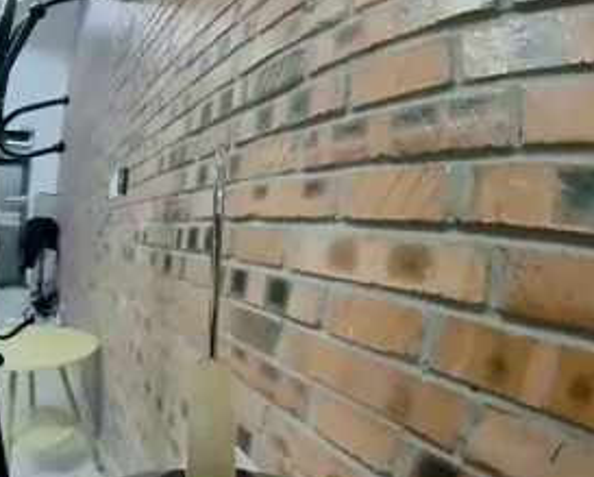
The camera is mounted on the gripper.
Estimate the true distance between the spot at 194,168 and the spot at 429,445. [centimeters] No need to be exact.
62cm or so.
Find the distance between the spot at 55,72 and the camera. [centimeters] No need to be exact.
It's roughly 459cm from the lens.
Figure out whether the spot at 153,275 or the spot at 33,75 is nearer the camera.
That would be the spot at 153,275.
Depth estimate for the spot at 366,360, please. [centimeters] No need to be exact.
The depth is 33cm.
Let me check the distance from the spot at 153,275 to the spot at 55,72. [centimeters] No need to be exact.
Roughly 610cm.
